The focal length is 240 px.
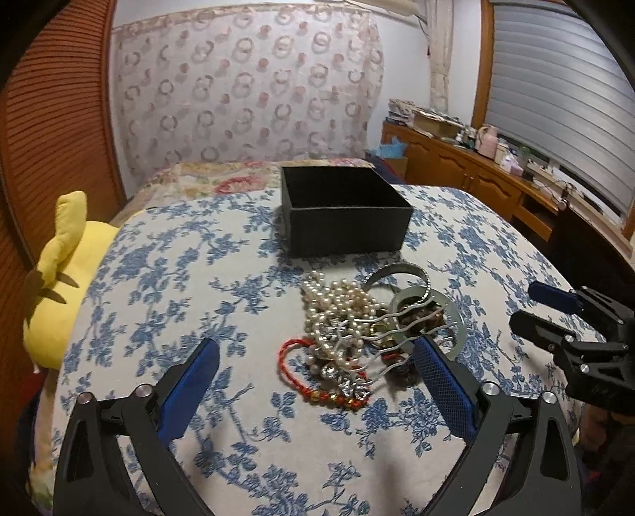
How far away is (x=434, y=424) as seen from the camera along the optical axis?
0.420 feet

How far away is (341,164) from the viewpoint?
135.7 centimetres

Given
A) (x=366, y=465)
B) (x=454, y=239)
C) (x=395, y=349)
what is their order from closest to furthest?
1. (x=366, y=465)
2. (x=395, y=349)
3. (x=454, y=239)

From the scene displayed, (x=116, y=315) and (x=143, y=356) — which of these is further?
(x=116, y=315)

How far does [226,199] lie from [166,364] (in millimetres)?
266

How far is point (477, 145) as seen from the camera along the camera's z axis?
1.345 m

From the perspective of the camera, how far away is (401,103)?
1.785 metres

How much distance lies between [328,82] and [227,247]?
206.7 cm

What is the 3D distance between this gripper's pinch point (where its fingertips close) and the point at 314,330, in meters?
0.034

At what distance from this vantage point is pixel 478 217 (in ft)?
1.223

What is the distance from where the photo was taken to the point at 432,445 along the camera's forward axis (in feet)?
0.384

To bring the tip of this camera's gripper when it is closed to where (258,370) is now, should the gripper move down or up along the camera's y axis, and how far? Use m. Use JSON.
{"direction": "down", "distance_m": 0.035}

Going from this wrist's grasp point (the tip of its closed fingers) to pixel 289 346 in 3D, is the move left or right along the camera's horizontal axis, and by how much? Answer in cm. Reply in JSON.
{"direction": "left", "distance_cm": 2.0}

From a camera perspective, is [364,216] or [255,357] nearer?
[255,357]

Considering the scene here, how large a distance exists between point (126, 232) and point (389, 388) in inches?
14.96

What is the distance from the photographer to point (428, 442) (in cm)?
11.9

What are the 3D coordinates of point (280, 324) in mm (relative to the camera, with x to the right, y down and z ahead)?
(-29, 43, 189)

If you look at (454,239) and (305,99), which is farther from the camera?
(305,99)

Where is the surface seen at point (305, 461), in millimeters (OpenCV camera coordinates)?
(-7, 113, 112)

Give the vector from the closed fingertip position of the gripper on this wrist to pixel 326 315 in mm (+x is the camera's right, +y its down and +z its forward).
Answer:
(7, -2, 43)

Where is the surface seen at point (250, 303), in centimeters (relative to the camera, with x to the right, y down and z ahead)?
(-5.7, 2.8, 20.2)

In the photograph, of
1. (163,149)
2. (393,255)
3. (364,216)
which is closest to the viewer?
(364,216)

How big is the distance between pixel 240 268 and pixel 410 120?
211.9 centimetres

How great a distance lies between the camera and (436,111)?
1504 mm

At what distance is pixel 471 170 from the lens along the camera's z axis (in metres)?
1.225

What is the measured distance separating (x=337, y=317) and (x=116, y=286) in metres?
0.234

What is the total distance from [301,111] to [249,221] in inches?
75.96
